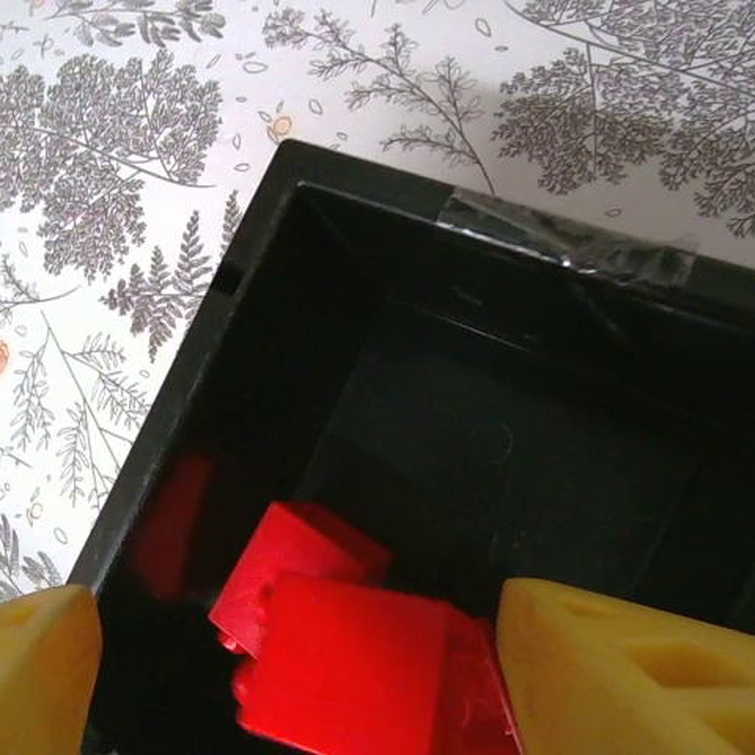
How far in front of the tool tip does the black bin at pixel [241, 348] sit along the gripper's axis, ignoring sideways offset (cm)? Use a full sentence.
The axial distance from the jaws to the black bin at pixel [241, 348] is 6.2 centimetres.
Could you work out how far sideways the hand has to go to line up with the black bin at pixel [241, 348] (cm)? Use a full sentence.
The horizontal offset in the image from the tool tip to the black bin at pixel [241, 348] is 1.2 centimetres left.
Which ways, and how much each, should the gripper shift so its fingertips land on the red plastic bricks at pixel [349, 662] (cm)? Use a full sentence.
The hand-frame displacement from the fingertips to the red plastic bricks at pixel [349, 662] is 1.1 centimetres right, 3.4 centimetres down and 1.9 centimetres forward.
